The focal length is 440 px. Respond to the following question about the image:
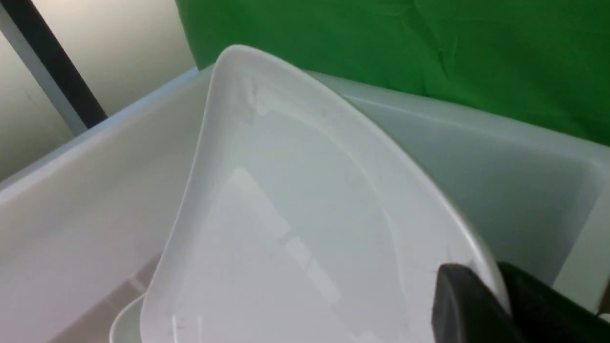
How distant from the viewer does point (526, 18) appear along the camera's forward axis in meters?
0.267

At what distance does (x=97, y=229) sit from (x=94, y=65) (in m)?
0.906

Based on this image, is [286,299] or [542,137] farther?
[542,137]

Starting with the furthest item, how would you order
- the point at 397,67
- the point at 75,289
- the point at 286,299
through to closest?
the point at 75,289 > the point at 397,67 > the point at 286,299

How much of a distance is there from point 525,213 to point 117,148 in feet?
1.167

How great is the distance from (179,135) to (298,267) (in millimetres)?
314

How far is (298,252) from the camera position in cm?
18.7

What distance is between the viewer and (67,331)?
1.399ft

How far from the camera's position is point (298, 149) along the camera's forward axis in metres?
0.188

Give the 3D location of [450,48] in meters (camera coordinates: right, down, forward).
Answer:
(0.103, -0.088, 0.315)

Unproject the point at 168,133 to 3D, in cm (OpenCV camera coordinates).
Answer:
(-13.9, -3.9, 45.4)

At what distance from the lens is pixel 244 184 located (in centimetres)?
21.5

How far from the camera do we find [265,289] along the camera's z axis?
0.200 metres

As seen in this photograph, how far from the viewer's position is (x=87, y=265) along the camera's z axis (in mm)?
433

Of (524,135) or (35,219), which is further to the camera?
(35,219)

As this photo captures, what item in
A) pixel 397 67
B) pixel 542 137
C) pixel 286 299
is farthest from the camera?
pixel 397 67

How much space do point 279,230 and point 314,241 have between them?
22mm

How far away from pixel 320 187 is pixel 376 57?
0.218m

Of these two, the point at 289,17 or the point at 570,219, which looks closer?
the point at 570,219

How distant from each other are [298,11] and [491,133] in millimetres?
210

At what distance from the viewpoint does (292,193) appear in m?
0.192

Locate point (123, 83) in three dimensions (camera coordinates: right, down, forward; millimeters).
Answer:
(-509, -247, 1257)

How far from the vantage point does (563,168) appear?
0.269m
